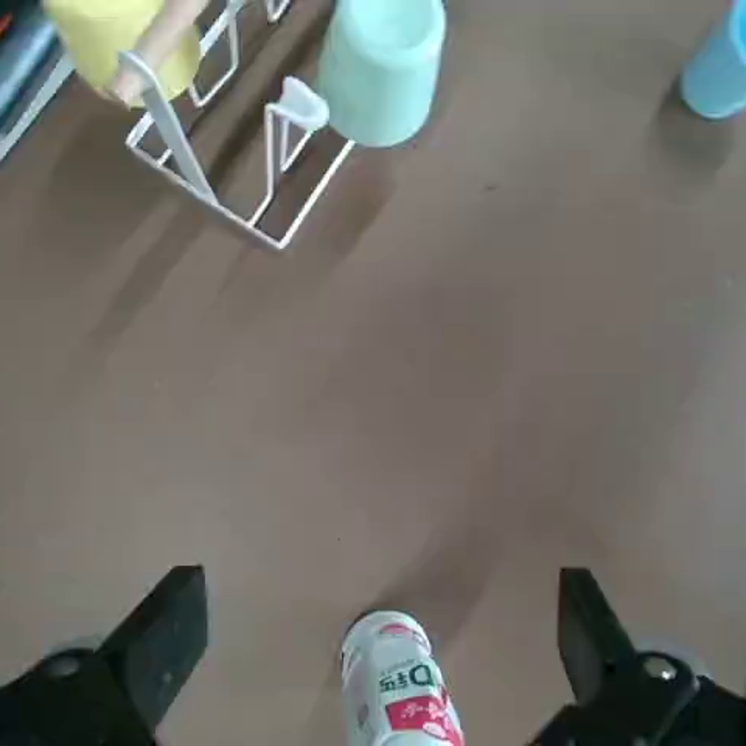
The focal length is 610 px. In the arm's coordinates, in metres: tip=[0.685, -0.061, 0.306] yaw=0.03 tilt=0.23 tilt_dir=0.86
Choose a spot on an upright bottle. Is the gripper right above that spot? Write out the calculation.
Upright bottle: at (398, 697)
Going straight down, the gripper lands at: (351, 466)
Offset right in the picture ≈ 0.023 m
Offset up in the picture ≈ -0.116 m
Picture right, in the arm's axes = (cos(yaw), sin(yaw)) = (cos(0.03), sin(0.03)) = (1.000, 0.030)
Picture up, in the arm's axes = (-sin(yaw), cos(yaw)) = (-0.030, 1.000)
Move = offset right · picture right + offset up · picture up = 0.023 · (1.000, 0.030) + (-0.116) · (-0.030, 1.000) = (0.026, -0.115) m
New position = tip + move = (0.685, -0.061) + (0.026, -0.115) = (0.711, -0.176) m
Length of the move = √(0.026² + (-0.115)²) = 0.118 m
Lined up (within 0.02 m)? 0.118 ≥ 0.02, so no
